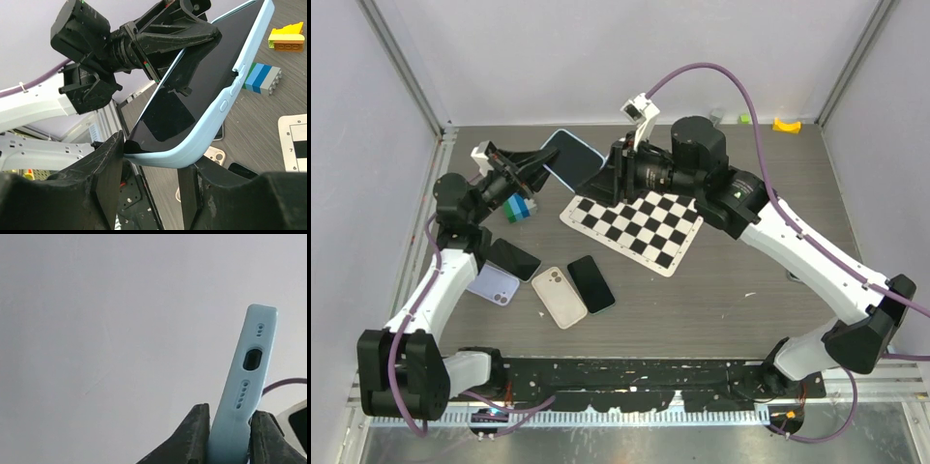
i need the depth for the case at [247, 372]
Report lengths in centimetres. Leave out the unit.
13.0
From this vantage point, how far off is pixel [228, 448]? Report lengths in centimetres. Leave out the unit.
12.1
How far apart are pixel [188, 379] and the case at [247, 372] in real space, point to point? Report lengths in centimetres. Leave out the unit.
77.6
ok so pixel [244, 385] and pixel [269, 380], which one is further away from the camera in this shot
pixel [269, 380]
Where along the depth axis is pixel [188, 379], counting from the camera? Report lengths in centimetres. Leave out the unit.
90.2
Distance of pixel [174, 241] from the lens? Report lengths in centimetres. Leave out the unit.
86.6
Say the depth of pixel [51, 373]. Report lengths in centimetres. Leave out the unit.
86.6
